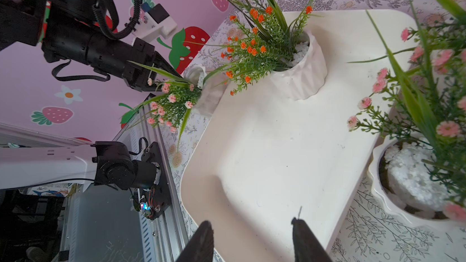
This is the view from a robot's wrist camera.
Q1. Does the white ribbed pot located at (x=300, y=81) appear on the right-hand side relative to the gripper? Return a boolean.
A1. true

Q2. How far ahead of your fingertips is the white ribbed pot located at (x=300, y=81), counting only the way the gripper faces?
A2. Close to 9.3 in.

